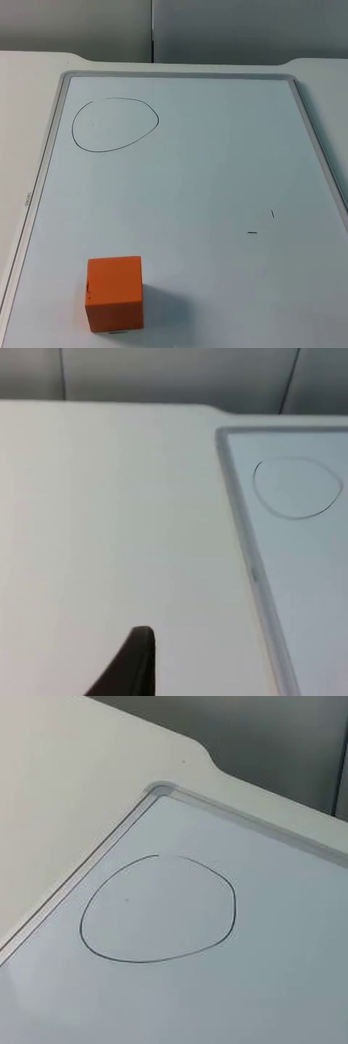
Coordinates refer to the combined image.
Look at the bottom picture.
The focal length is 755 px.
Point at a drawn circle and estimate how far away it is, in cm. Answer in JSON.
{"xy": [157, 909], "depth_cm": 65.2}
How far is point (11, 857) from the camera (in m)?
0.69
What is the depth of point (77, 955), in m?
0.62
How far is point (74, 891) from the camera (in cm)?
66.2
